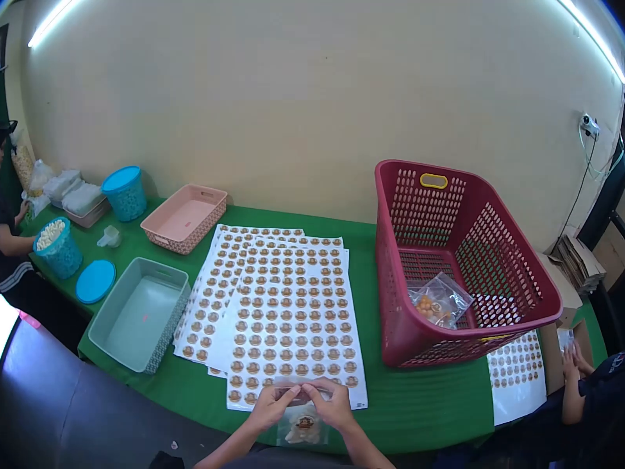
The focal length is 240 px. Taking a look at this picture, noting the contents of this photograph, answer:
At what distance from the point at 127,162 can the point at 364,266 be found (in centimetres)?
144.7

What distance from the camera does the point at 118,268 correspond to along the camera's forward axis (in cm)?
64.8

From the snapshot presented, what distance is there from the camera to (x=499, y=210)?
1.875 ft

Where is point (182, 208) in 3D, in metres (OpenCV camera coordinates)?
(-0.513, -0.099, 0.847)

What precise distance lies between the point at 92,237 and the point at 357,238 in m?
1.18

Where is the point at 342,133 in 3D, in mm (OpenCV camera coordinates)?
(94, -309, 686)

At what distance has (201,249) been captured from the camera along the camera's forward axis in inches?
29.67

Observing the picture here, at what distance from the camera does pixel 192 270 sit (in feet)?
2.24

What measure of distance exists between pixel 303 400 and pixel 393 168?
63.4cm

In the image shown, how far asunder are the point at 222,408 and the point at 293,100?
879 mm

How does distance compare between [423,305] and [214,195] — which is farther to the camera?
[214,195]

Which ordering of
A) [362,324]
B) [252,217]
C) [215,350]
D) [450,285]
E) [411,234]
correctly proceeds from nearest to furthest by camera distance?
[215,350] < [362,324] < [450,285] < [411,234] < [252,217]

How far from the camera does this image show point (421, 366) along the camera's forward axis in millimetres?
488

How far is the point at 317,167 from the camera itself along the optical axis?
29.29 inches

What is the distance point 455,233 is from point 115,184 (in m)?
1.38

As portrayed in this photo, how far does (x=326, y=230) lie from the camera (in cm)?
86.7

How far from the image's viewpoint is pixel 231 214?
917mm

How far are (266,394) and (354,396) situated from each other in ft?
0.83

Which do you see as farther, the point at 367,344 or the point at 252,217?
the point at 252,217

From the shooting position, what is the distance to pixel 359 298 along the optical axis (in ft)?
2.22

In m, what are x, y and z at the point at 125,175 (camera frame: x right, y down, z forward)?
(-0.803, -0.248, 0.779)

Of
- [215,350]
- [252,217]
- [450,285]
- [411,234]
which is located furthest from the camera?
[252,217]
